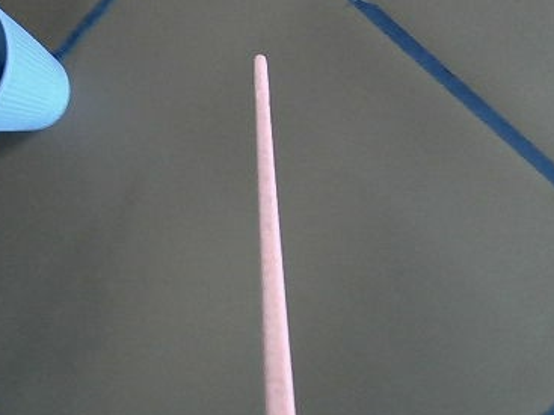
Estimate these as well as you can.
How far off is the spot at (236, 390) from whoever took this picture? I need it in mm. Return JSON.

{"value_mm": 463}

The spot at (228, 195) is how far from the camera? I need it in mm. Return JSON.

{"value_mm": 468}

the spot at (103, 305) further than 900 mm from cam
Return JSON.

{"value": false}

